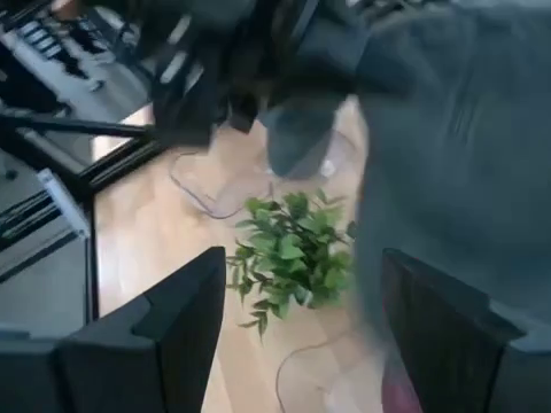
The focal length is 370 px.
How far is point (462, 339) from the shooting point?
6.9cm

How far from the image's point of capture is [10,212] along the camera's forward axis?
0.84 metres

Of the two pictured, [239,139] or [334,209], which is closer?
[334,209]

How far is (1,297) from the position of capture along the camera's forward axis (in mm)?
2112

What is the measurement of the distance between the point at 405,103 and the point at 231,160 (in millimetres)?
501

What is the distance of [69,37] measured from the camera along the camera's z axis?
7.201 feet

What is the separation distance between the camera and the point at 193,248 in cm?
60.7

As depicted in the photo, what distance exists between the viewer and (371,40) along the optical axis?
0.660ft

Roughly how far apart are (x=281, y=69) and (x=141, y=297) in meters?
0.16

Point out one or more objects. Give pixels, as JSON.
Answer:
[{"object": "grey hat", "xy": [502, 149]}]

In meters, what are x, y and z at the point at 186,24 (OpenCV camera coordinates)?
(-0.042, -0.085, 0.174)

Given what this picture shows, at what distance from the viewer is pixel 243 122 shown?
10.52 inches

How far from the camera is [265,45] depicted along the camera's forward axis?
0.20m

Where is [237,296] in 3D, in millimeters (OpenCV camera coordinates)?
(-55, 127, 528)

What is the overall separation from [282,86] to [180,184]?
0.52 metres

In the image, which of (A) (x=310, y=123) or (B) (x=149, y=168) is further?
(B) (x=149, y=168)

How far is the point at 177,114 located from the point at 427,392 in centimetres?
15.8

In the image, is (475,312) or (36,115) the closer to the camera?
(475,312)
